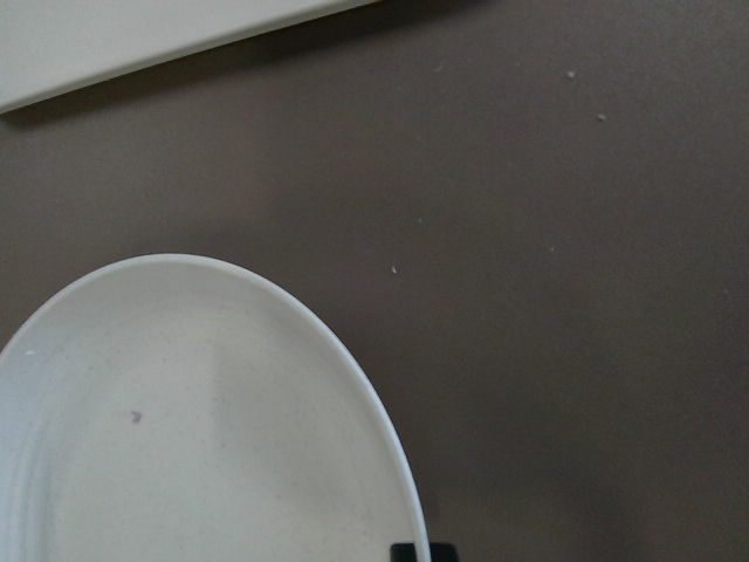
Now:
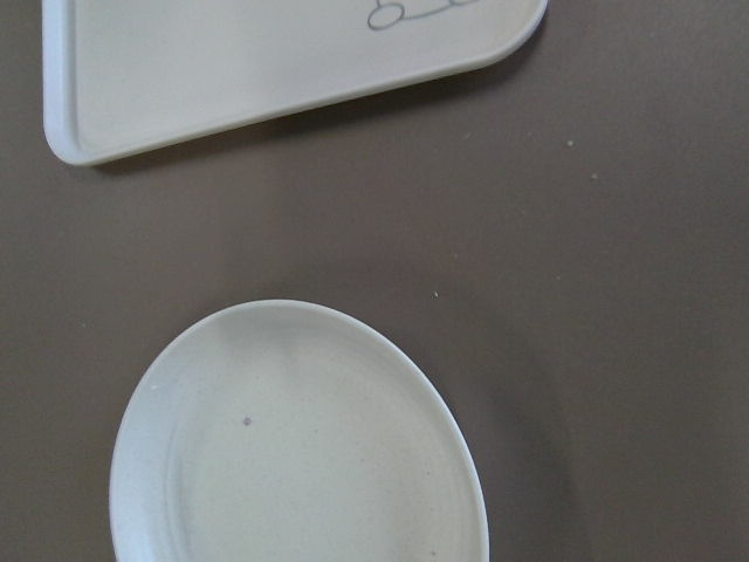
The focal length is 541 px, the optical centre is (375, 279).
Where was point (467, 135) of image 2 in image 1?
[439, 64]
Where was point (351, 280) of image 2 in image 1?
[287, 248]
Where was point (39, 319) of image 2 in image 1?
out of view
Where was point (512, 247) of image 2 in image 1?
[490, 209]
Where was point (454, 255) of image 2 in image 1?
[416, 218]
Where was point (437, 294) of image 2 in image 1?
[392, 268]
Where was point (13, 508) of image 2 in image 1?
out of view
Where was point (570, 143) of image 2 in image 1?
[571, 74]
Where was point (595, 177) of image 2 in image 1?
[602, 118]
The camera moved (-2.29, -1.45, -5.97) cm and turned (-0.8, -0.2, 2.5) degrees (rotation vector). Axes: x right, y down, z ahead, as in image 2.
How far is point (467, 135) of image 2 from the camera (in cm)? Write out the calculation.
In image 1: (439, 64)
Lens distortion: small
With the camera's turn undone = (439, 64) rotated by (0.8, 0.2, -2.5) degrees = (432, 52)
Parallax in y = 52 - 135 = -83 px
Pixels from centre = 52 - 279 = -227 px
Depth = (focal length * move down - pixels from centre * move ahead) / parallax = (541 * (-1.45) - (-227) * (-5.97)) / (-83) = (-784.45 - 1355.19) / (-83) = -2139.64 / (-83) = 25.8 cm
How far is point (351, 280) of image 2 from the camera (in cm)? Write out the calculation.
In image 1: (287, 248)
Lens distortion: small
With the camera's turn undone = (287, 248) rotated by (0.8, 0.2, -2.5) degrees = (287, 244)
Parallax in x = 287 - 351 = -64 px
Pixels from centre = 287 - 375 = -88 px
Depth = (focal length * move right - pixels from centre * move ahead) / parallax = (541 * (-2.29) - (-88) * (-5.97)) / (-64) = (-1238.89 - 525.36) / (-64) = -1764.25 / (-64) = 27.6 cm
